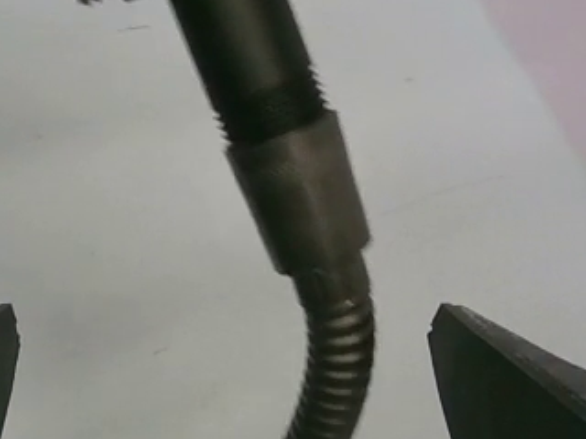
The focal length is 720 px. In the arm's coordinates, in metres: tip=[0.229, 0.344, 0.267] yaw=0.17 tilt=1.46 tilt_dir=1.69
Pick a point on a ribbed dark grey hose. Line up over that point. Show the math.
Ribbed dark grey hose: at (321, 419)
Spot straight below the gripper: (222, 320)
Gap right in the image: about 0.014 m
Gap up in the image: about -0.023 m
Image right, in the arm's axes = (cos(yaw), sin(yaw)) = (cos(0.17), sin(0.17)) = (0.986, 0.169)
Image up, in the arm's axes = (-sin(yaw), cos(yaw)) = (-0.169, 0.986)
Move = gap right * image right + gap up * image up = 0.014 * (0.986, 0.169) + (-0.023) * (-0.169, 0.986) = (0.018, -0.020) m
Target = tip + move = (0.229, 0.344) + (0.018, -0.020) = (0.247, 0.324) m
Distance to move = sqrt(0.018^2 + (-0.020)^2) = 0.027 m
Lined up before the move (within 0.02 m)? 0.027 >= 0.02, so no
